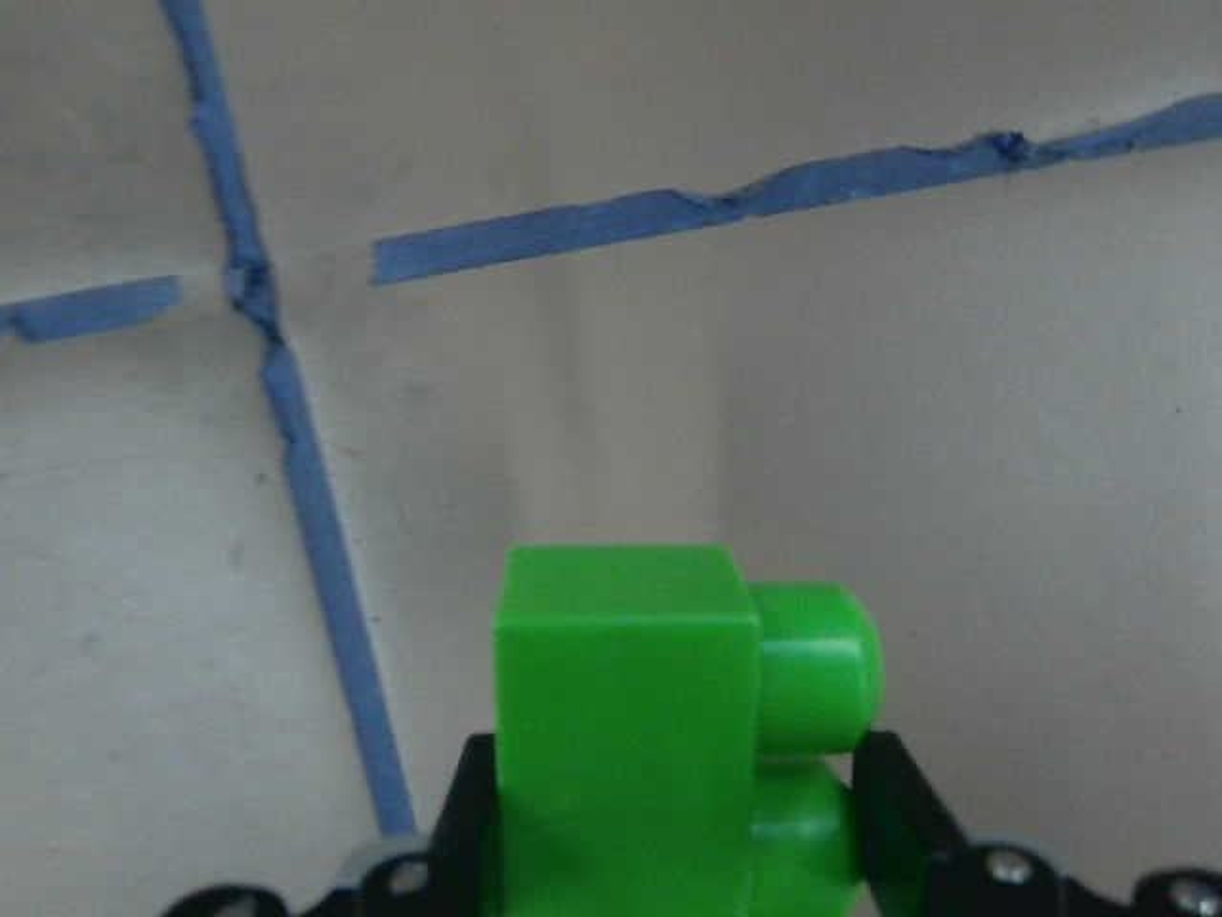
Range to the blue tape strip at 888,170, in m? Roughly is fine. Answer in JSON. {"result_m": 0.21}
